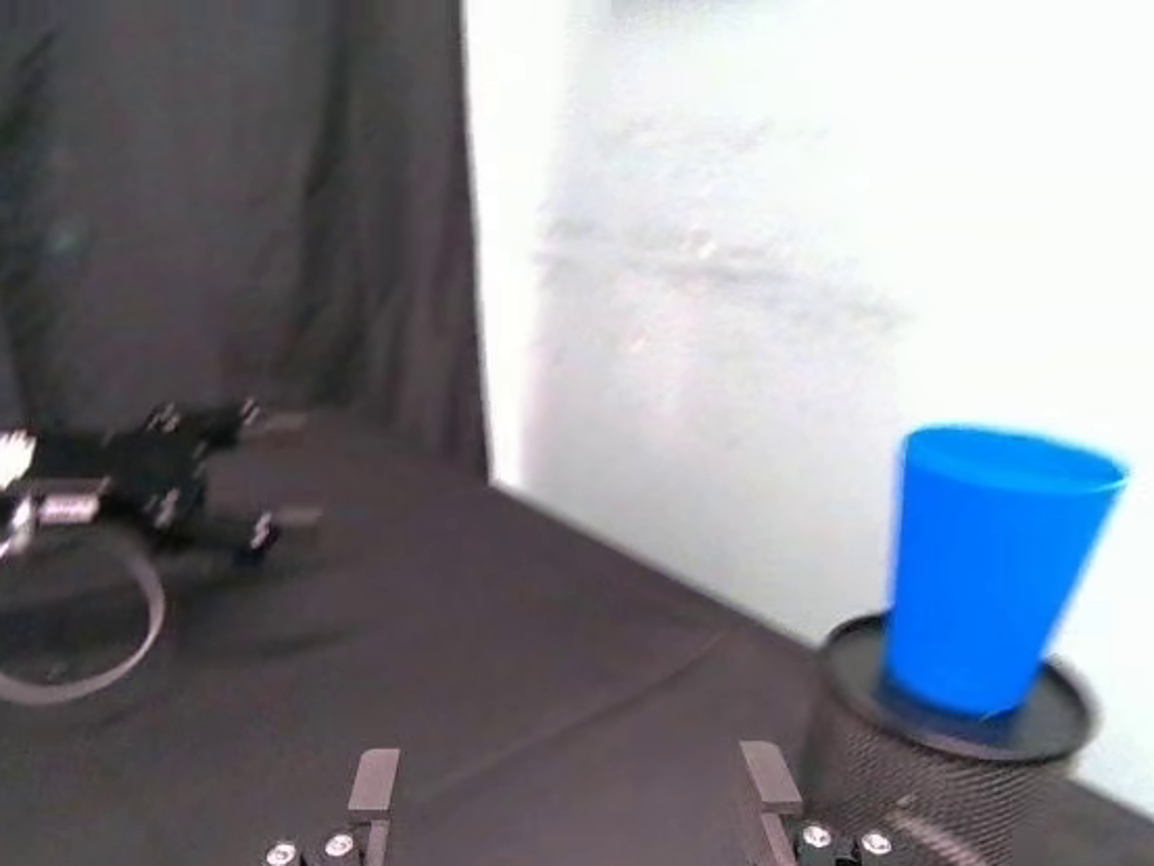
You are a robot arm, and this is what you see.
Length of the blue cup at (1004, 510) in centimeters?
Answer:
9.4 cm
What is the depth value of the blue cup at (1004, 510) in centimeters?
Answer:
22.7 cm
